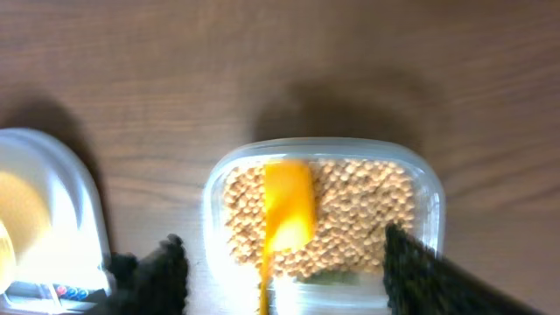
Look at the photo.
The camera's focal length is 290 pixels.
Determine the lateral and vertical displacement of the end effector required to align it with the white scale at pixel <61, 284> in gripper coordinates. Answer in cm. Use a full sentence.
In the gripper's own frame, pointing the fingers straight at the white scale at pixel <61, 284> calls for a shift of 24.8 cm to the left and 19.6 cm down.
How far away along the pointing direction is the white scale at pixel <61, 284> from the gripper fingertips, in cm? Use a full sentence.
The white scale at pixel <61, 284> lies ahead of the gripper tips, along the gripper axis, by 15.8 cm.
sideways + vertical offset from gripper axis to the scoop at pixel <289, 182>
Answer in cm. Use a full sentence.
To center the scoop at pixel <289, 182> on the tool axis, the gripper moves 0.7 cm to the right and 2.4 cm down.
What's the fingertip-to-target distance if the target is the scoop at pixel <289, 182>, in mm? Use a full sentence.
The scoop at pixel <289, 182> is located 96 mm from the end effector's fingertips.
